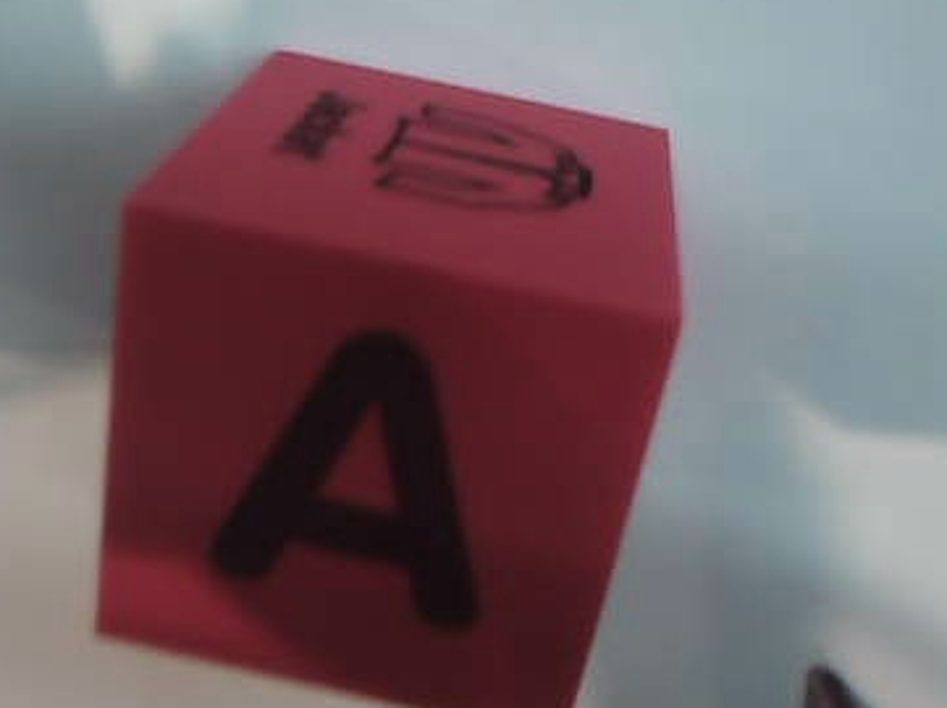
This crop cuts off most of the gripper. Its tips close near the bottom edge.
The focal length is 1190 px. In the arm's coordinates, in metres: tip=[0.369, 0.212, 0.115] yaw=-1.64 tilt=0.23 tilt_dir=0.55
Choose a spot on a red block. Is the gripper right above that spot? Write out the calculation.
Red block: pixel (397, 310)
Going straight down, the gripper lands at: (390, 525)
Offset right in the image ≈ 0.001 m
Offset up in the image ≈ 0.024 m
Image right, in the arm's axes = (cos(yaw), sin(yaw)) = (cos(-1.64), sin(-1.64)) = (-0.069, -0.998)
Image up, in the arm's axes = (-sin(yaw), cos(yaw)) = (0.998, -0.069)
Move = offset right * image right + offset up * image up = 0.001 * (-0.069, -0.998) + 0.024 * (0.998, -0.069) = (0.024, -0.003) m
New position = tip + move = (0.369, 0.212) + (0.024, -0.003) = (0.393, 0.209) m
Length of the move = sqrt(0.024^2 + (-0.003)^2) = 0.024 m
Lined up (within 0.02 m)? 0.024 >= 0.02, so no
